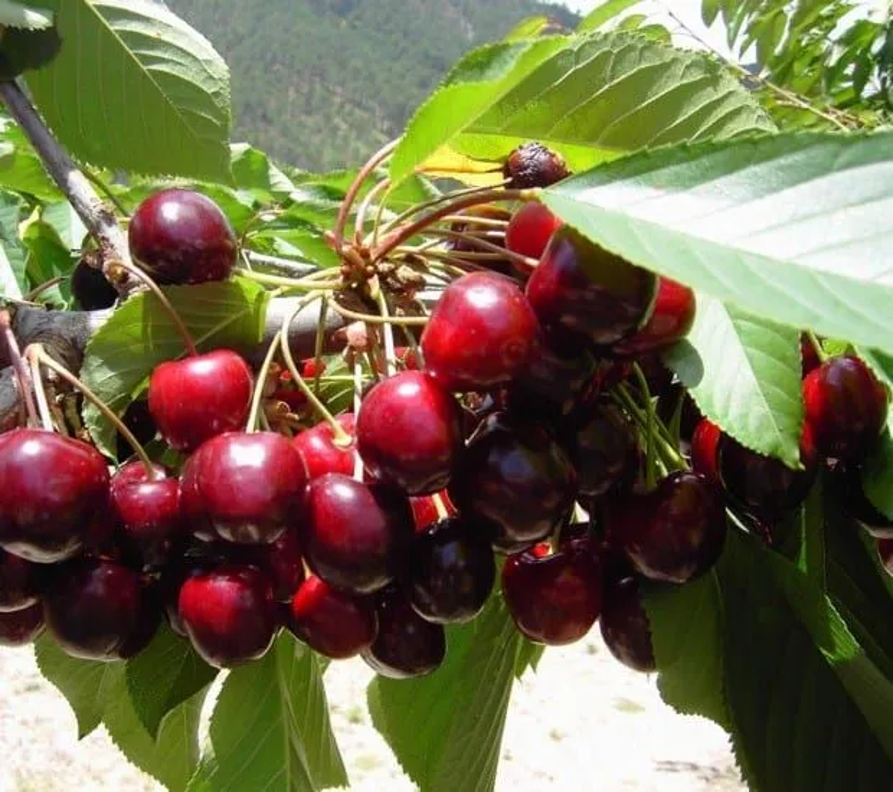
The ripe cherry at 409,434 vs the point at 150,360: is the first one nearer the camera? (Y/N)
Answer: Y
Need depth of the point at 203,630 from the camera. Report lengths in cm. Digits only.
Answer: 30.5
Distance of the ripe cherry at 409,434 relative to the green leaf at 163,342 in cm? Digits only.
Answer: 7.5
